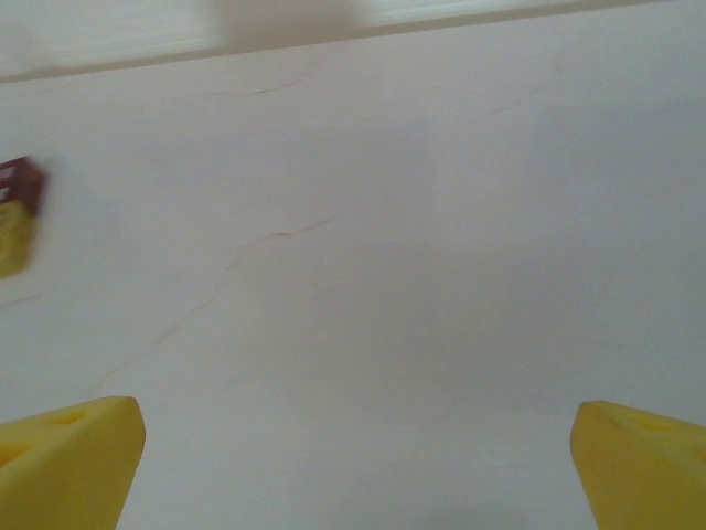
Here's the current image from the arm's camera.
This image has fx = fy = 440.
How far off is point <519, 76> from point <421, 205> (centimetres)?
15
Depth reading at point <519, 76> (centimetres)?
35
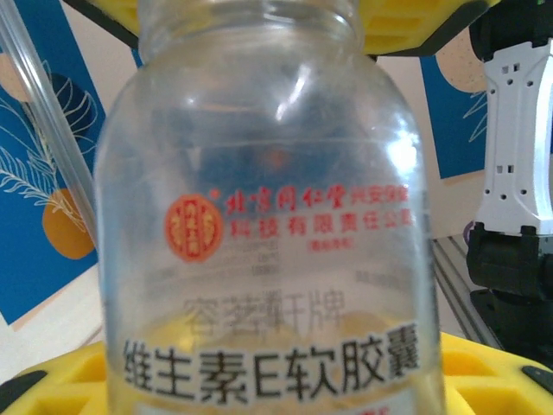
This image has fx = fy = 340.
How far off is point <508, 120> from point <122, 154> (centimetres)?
40
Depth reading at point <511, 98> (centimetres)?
34
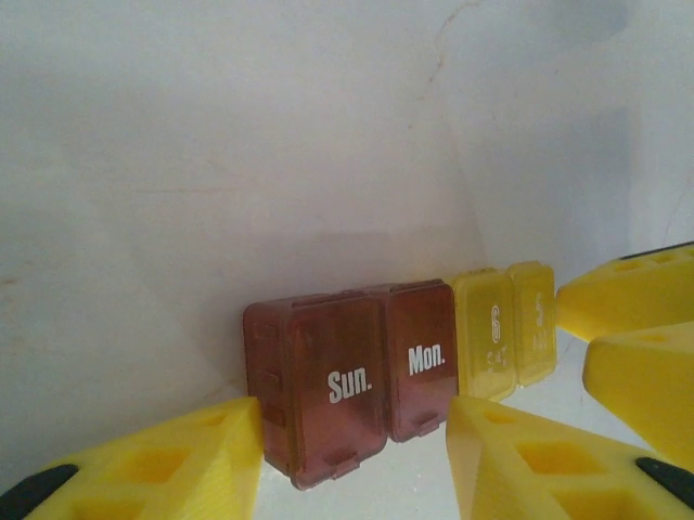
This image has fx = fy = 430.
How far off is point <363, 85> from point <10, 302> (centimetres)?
10
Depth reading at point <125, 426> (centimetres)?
9
